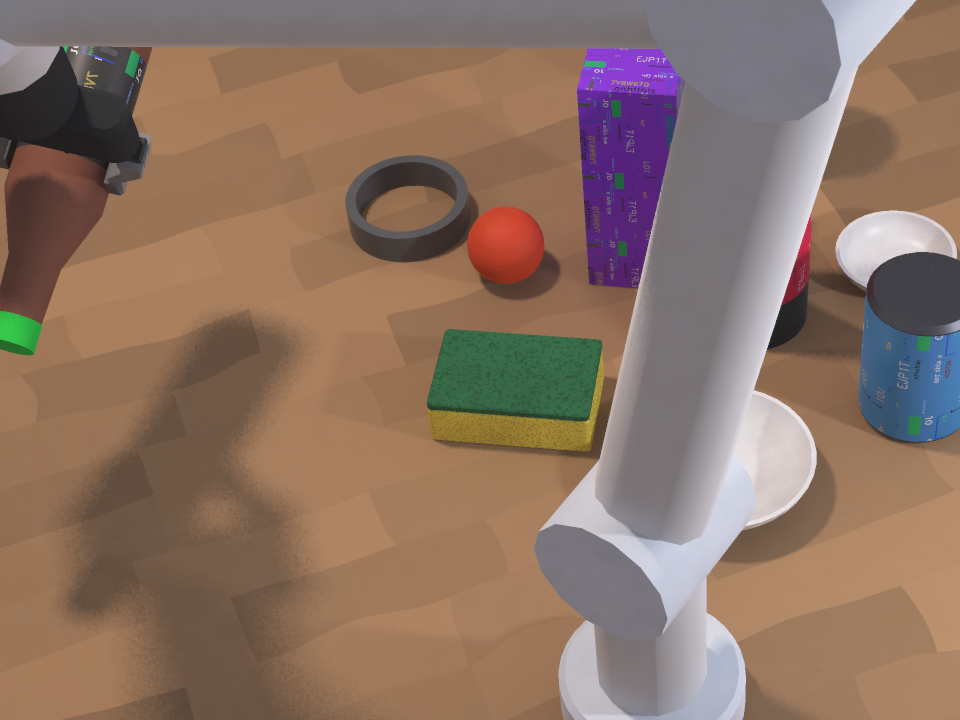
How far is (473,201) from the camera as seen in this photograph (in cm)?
151.4

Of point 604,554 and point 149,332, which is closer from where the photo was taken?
point 604,554

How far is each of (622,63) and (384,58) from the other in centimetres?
36.4

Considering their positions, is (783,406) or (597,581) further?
(783,406)

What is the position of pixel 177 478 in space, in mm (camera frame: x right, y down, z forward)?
(-204, 80, 1351)

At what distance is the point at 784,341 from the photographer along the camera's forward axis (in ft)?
4.55

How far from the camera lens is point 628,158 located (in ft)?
4.42

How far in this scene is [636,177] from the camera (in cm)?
135.8

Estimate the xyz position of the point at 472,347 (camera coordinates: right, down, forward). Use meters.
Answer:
(-0.005, -0.008, 1.359)

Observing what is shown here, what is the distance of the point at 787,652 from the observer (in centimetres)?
121.5

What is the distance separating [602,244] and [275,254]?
25.2 cm

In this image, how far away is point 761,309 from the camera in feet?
2.88

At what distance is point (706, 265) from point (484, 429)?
502mm

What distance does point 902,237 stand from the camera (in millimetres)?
1439

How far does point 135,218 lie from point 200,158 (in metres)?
0.08

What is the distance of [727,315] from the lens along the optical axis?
2.867ft

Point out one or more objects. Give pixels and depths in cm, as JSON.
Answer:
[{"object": "box", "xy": [624, 155], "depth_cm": 134.5}, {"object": "ball", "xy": [505, 245], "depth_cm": 141.1}]

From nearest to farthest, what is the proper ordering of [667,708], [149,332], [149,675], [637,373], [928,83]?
[637,373], [667,708], [149,675], [149,332], [928,83]
